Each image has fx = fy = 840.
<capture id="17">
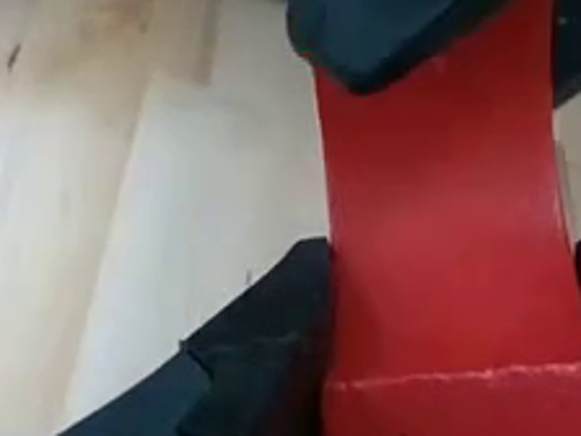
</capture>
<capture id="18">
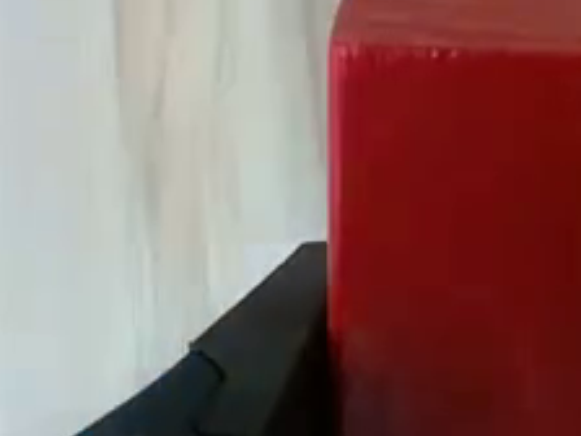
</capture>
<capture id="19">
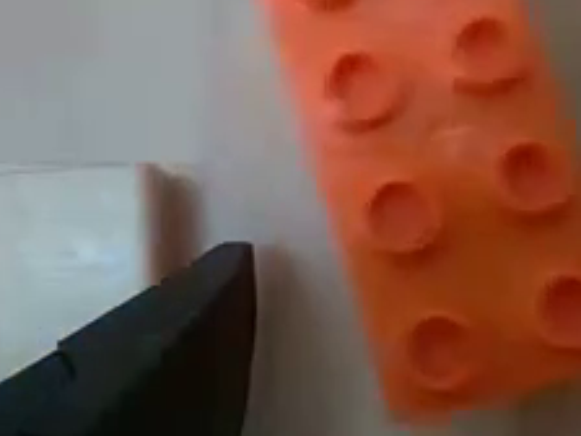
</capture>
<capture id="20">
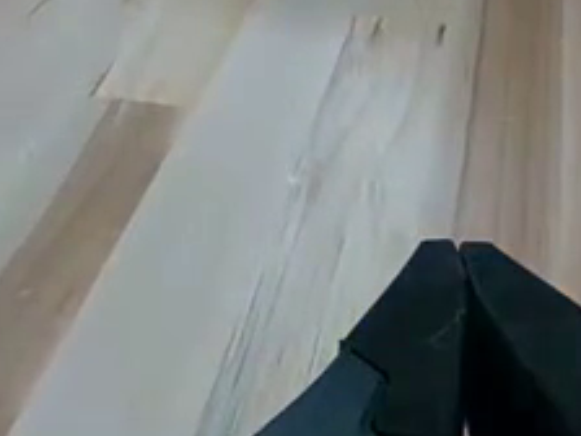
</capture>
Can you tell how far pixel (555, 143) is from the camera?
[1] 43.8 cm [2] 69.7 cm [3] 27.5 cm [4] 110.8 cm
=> 3
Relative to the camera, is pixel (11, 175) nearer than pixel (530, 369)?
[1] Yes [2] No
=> 2
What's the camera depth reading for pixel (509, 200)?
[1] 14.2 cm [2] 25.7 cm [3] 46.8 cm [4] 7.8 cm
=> 2
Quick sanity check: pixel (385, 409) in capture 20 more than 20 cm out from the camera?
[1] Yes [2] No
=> 2
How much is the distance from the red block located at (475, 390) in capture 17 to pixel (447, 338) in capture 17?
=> 0.7 cm
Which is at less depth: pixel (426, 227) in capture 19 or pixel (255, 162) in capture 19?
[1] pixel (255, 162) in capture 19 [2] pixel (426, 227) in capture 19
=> 2
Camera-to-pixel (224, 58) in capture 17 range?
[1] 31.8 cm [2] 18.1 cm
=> 1
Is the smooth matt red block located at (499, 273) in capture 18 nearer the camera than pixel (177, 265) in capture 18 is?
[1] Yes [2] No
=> 1
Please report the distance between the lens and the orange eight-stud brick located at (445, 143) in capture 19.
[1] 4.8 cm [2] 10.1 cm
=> 2
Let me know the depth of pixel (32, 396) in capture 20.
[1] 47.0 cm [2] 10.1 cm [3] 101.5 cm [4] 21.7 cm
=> 4
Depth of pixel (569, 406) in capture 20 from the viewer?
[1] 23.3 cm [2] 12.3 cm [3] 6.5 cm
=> 3
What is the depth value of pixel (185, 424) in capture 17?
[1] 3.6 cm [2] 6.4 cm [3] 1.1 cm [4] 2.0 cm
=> 2
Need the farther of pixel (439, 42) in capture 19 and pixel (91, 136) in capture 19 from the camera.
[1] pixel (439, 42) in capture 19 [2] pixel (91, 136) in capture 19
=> 2
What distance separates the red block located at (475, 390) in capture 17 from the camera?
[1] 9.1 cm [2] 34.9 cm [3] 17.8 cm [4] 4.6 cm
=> 1
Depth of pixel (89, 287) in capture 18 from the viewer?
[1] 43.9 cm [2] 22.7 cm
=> 2
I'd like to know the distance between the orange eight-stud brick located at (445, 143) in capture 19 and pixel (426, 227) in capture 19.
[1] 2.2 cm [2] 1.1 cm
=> 2
